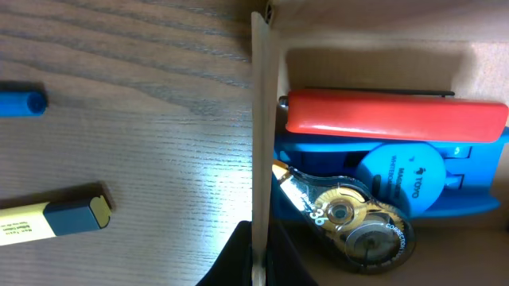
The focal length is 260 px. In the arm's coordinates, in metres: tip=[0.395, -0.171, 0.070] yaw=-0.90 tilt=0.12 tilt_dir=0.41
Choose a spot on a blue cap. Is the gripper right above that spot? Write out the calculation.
Blue cap: pixel (24, 103)
Going straight down, the gripper lands at: (251, 155)
Gap right in the picture ≈ -0.128 m
Gap up in the picture ≈ 0.035 m
Picture right, in the arm's axes = (cos(yaw), sin(yaw)) = (cos(-0.90), sin(-0.90)) = (0.622, -0.783)
Picture up, in the arm's axes = (-sin(yaw), cos(yaw)) = (0.783, 0.622)
Move = gap right × picture right + gap up × picture up = -0.128 × (0.622, -0.783) + 0.035 × (0.783, 0.622) = (-0.052, 0.122) m
Goal = tip + move = (0.395, -0.171) + (-0.052, 0.122) = (0.343, -0.049) m
Distance to move = √((-0.052)² + 0.122²) = 0.133 m
Lined up (within 0.02 m)? 0.133 ≥ 0.02, so no
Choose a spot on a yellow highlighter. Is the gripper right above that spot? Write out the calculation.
Yellow highlighter: pixel (48, 219)
Going straight down, the gripper lands at: (251, 155)
Gap right in the picture ≈ -0.132 m
Gap up in the picture ≈ -0.041 m
Picture right, in the arm's axes = (cos(yaw), sin(yaw)) = (cos(-0.90), sin(-0.90)) = (0.622, -0.783)
Picture up, in the arm's axes = (-sin(yaw), cos(yaw)) = (0.783, 0.622)
Move = gap right × picture right + gap up × picture up = -0.132 × (0.622, -0.783) + (-0.041) × (0.783, 0.622) = (-0.114, 0.078) m
Goal = tip + move = (0.395, -0.171) + (-0.114, 0.078) = (0.281, -0.093) m
Distance to move = √((-0.114)² + 0.078²) = 0.138 m
Lined up (within 0.02 m)? 0.138 ≥ 0.02, so no
